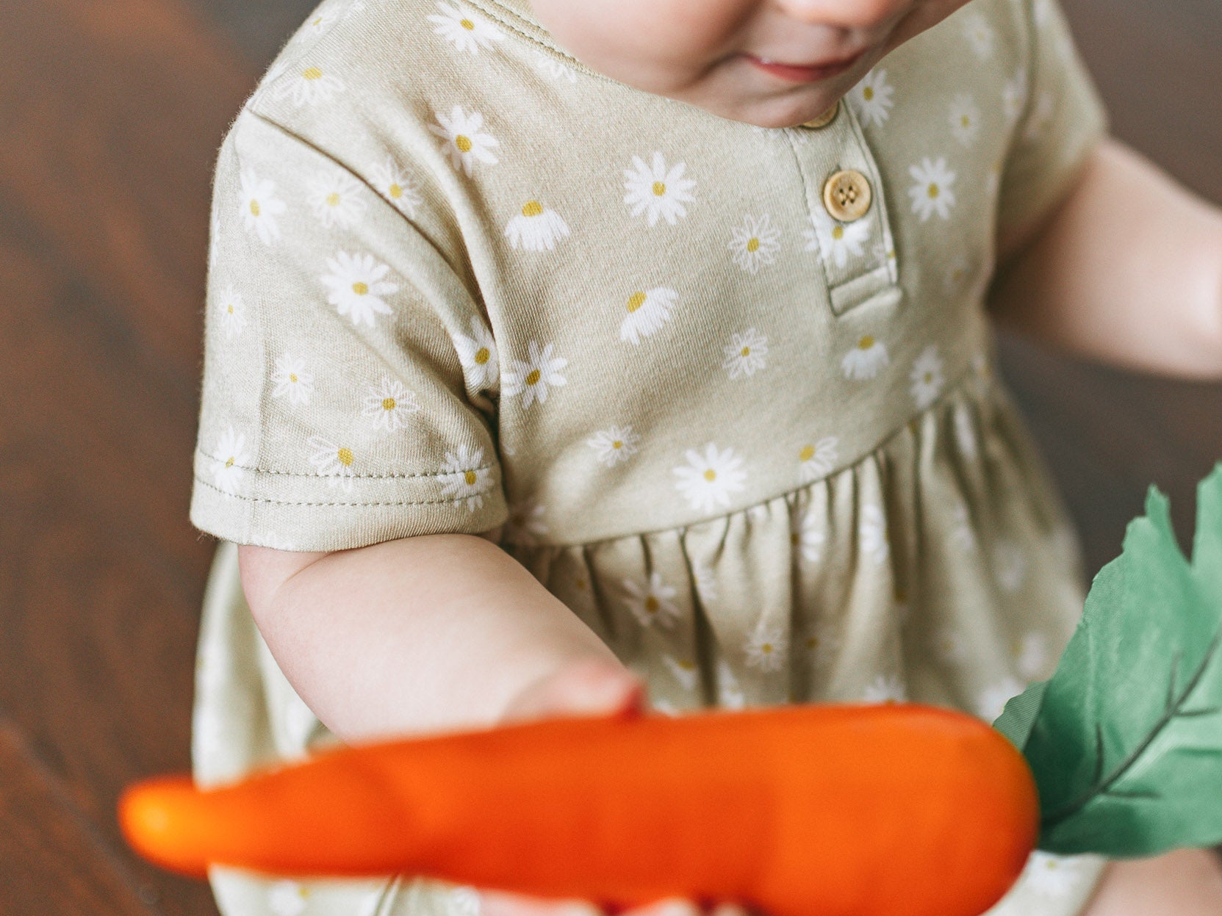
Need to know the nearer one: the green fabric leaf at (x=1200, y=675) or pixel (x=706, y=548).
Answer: Should be the green fabric leaf at (x=1200, y=675).
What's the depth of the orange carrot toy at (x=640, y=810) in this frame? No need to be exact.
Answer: I'd estimate 48 centimetres.
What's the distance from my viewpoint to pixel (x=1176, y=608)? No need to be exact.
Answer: Roughly 52 centimetres from the viewpoint.
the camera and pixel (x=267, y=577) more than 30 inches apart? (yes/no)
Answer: No
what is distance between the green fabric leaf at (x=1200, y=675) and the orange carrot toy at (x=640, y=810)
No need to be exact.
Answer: approx 12 centimetres
